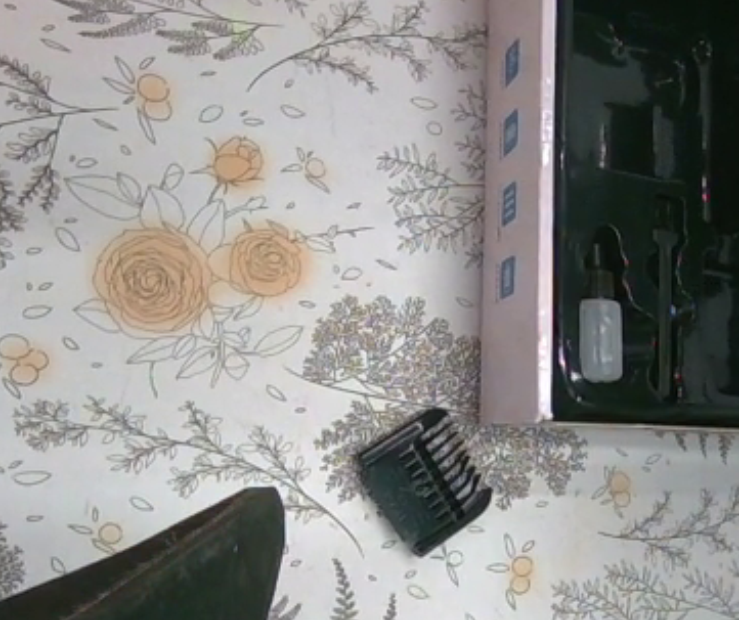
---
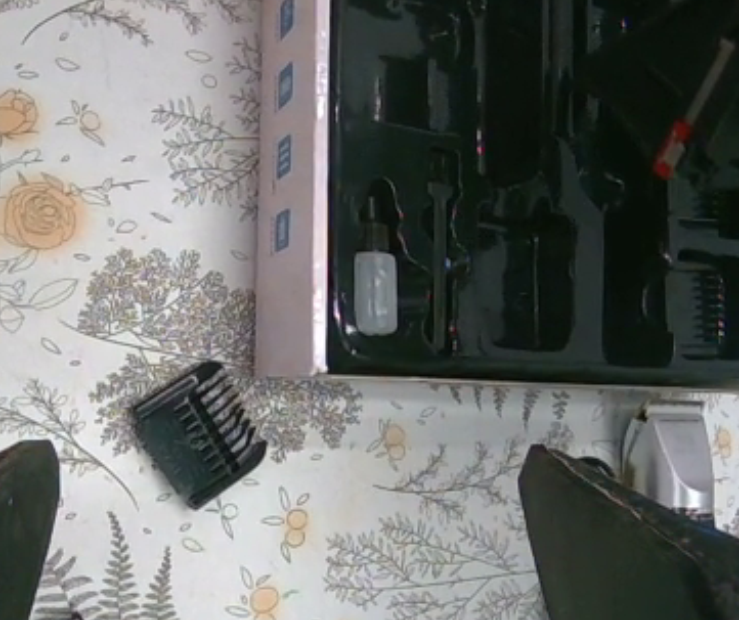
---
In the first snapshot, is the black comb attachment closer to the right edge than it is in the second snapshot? Yes.
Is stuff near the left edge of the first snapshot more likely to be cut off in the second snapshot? Yes.
